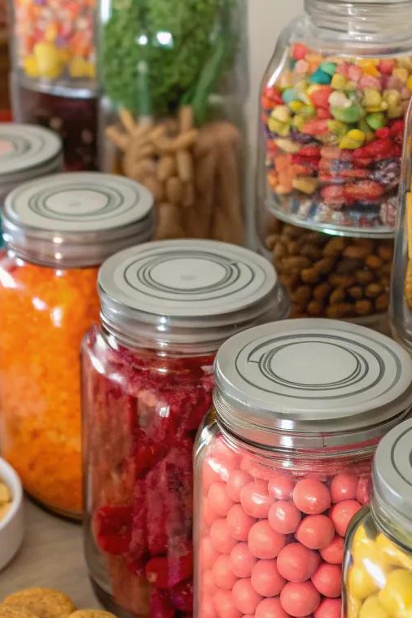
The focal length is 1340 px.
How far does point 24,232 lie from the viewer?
1.09 meters

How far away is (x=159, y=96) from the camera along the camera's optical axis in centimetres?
128

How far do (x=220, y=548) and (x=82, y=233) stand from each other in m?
0.32

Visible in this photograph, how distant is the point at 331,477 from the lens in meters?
0.82

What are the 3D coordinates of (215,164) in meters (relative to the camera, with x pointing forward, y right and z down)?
(1.31, 0.01, -0.14)

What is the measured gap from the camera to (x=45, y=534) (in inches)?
44.8

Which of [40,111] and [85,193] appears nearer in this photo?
[85,193]

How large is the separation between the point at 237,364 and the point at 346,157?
10.5 inches

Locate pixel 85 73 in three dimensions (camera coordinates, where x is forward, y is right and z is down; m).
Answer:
(1.43, -0.13, -0.25)

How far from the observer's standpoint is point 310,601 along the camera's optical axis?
32.3 inches

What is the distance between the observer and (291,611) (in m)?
0.82

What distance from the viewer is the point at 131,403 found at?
948 millimetres

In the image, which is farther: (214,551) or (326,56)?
(326,56)

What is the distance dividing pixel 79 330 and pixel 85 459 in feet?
0.38

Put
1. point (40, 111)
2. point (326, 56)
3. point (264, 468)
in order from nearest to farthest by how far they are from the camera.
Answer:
point (264, 468) < point (326, 56) < point (40, 111)

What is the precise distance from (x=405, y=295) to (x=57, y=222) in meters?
0.29

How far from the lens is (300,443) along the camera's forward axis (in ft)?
2.63

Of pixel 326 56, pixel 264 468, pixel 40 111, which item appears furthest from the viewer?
pixel 40 111

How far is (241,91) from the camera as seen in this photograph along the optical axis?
134 cm

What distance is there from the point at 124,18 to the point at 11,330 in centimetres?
34

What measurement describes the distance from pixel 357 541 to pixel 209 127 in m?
0.63

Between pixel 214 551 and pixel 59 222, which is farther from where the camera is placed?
pixel 59 222

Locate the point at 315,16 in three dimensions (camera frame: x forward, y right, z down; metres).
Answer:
(1.08, 0.09, -0.23)
